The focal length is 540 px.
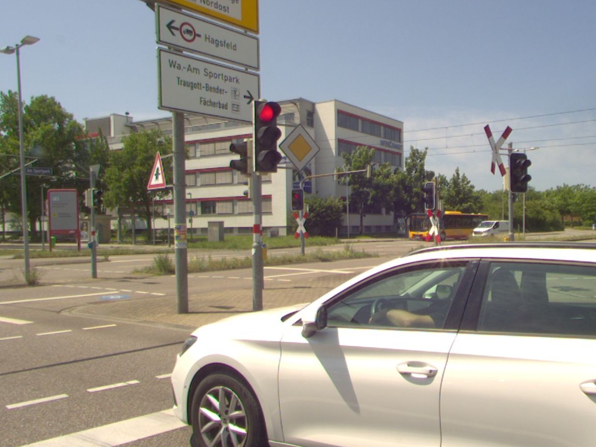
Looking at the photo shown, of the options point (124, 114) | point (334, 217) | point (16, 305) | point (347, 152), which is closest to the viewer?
point (16, 305)

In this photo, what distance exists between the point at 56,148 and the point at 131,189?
49.4ft

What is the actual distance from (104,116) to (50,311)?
6836 centimetres

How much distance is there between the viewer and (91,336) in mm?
8713

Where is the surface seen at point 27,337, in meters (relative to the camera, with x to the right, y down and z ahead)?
(-3.98, 1.64, 8.67)

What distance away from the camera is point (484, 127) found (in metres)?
12.6

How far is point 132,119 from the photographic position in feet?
251

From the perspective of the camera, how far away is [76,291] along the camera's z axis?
596 inches

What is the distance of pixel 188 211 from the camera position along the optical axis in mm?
57141

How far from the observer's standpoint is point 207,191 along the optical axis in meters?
62.9

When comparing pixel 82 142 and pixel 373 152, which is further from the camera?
pixel 82 142

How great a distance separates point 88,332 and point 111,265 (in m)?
17.3

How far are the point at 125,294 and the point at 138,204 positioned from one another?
40686 millimetres

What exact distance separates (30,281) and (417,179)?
5164cm

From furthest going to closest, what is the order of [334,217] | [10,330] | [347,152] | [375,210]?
1. [375,210]
2. [347,152]
3. [334,217]
4. [10,330]

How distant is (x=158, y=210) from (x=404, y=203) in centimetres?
2806

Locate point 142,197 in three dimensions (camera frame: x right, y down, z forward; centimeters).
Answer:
(-1407, -233, 5255)

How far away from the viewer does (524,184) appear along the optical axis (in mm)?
13366

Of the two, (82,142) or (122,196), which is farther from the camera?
(82,142)

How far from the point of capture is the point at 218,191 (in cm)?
6203

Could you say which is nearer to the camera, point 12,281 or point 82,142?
point 12,281

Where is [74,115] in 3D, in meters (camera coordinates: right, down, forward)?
(-24.98, -11.72, 65.56)

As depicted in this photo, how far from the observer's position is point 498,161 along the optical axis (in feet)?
43.5
